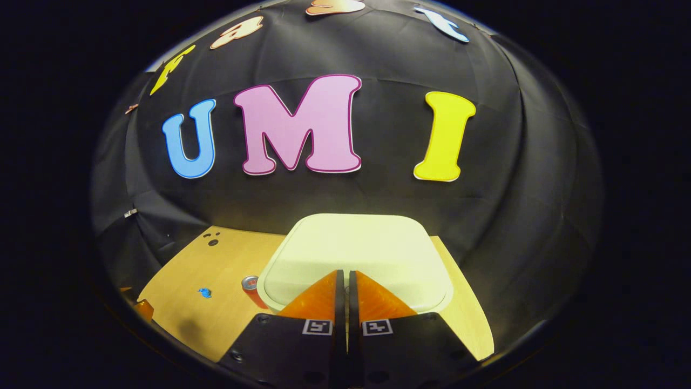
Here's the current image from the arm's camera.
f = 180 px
Is the spot at pixel (227, 161) at a shallower depth than the spot at pixel (297, 308)?
[1] Yes [2] No
[2] No
What is the direct line distance between the spot at pixel (370, 295) and the spot at pixel (297, 308)?
[1] 5.2 cm [2] 10.3 cm
[1] 5.2 cm
How far back from the lens is the spot at pixel (255, 251)?
[1] 20.9 cm [2] 59.4 cm [3] 35.2 cm
[2] 59.4 cm
From the camera's point of view, is the spot at pixel (352, 91) more than 20 cm away?
[1] No [2] Yes
[2] Yes
